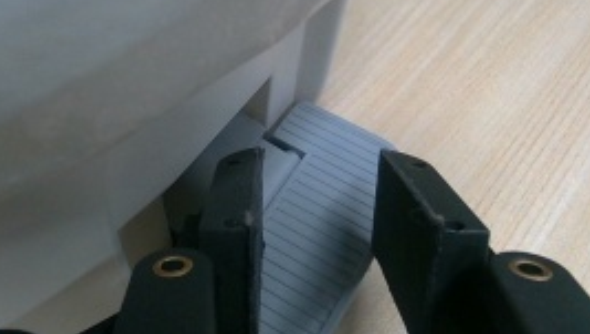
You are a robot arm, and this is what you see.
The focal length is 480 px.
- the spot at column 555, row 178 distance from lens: 14.5 cm.
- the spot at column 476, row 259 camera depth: 7.0 cm.
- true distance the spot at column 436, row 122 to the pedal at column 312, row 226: 7.3 cm.
